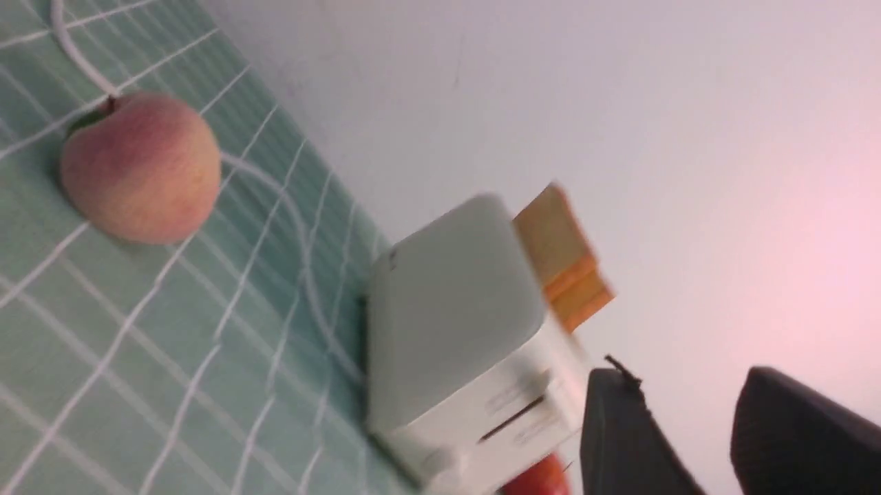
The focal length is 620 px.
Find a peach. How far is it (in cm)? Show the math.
Location: (142, 168)
Endpoints: (91, 220), (204, 120)
Apparent size = sqrt((204 - 91)**2 + (220 - 120)**2) = 151 px
True size ~ 7.6 cm
Distance from the camera = focal length * true size / apparent size = 620 * 7.6 / 151 = 31.2 cm
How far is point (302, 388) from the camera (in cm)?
43.3
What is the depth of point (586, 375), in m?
0.49
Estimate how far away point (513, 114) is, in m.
0.75
